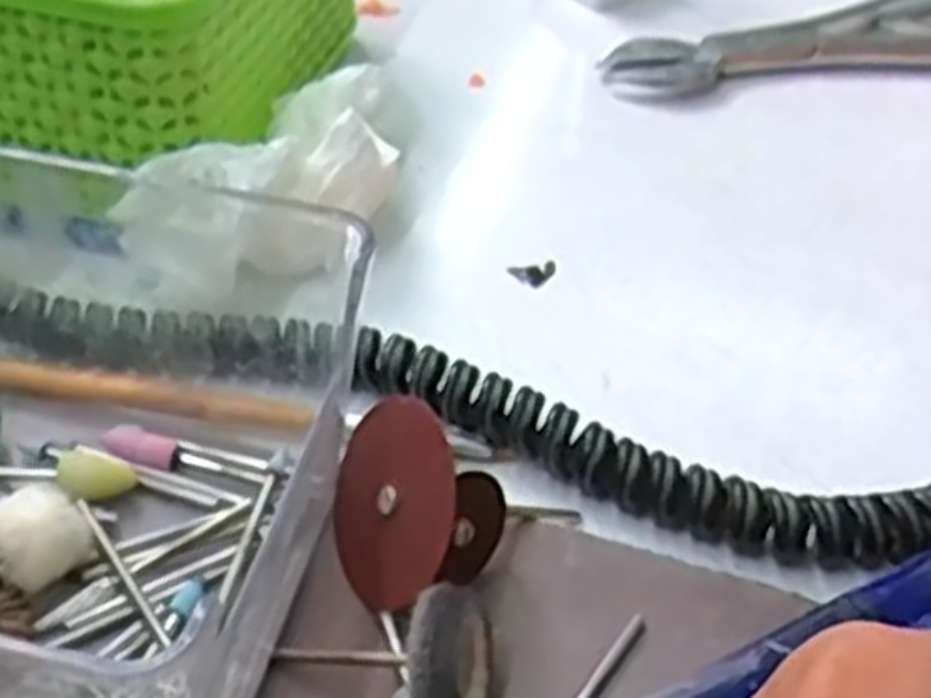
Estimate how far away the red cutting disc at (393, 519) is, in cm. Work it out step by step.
Endpoints: (410, 399), (378, 616)
Actual size ≈ 4.0 cm
Size in pixels = √((410 − 378)² + (616 − 399)²) = 219 px
Focal length ≈ 1220 px
Depth = focal length × actual size ÷ size in pixels = 1220 × 4.0 ÷ 219 = 22.3 cm
